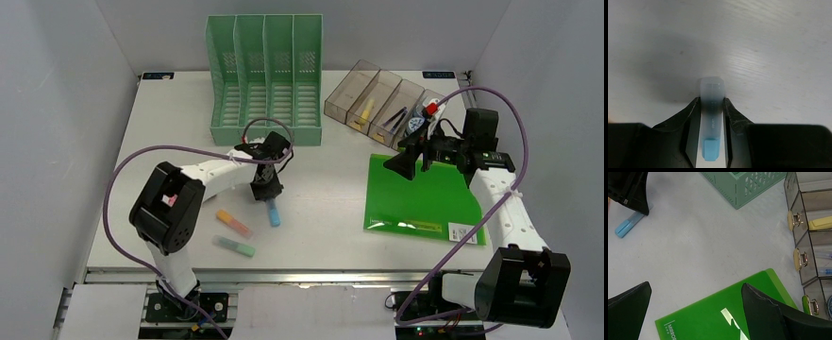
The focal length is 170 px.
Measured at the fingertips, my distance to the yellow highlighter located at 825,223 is 310 millimetres.
